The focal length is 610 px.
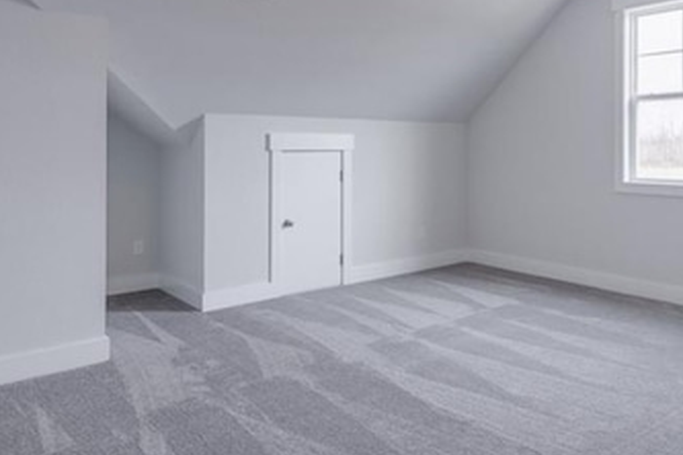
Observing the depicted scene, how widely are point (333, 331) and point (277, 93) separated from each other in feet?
6.05

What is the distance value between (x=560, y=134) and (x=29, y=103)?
4.00 meters

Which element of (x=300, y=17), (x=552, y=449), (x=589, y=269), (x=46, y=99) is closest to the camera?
(x=552, y=449)

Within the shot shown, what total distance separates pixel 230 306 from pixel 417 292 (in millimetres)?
1467

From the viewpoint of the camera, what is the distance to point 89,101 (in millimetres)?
3525

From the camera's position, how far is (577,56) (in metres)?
4.92

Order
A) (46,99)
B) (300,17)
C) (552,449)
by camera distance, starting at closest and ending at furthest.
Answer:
(552,449), (46,99), (300,17)

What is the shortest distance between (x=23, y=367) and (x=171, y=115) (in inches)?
72.9

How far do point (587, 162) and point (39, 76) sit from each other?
4034 millimetres

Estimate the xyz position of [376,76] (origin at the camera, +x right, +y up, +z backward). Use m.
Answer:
(0.30, 1.26, -4.91)

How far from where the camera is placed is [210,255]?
15.2 feet

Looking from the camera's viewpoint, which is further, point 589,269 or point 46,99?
point 589,269

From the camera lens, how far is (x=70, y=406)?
3.14 metres

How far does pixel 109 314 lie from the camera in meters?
4.59

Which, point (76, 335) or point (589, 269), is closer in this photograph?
point (76, 335)

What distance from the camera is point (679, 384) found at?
10.0ft

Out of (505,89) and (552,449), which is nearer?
(552,449)

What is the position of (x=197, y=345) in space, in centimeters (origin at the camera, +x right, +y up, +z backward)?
(-83, -68, -391)

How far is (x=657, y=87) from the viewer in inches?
175

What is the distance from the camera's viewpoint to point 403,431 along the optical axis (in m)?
2.72

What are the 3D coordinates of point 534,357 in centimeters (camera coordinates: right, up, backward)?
(112, -74, -350)

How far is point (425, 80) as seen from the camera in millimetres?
5209

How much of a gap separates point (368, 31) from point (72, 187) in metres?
2.24
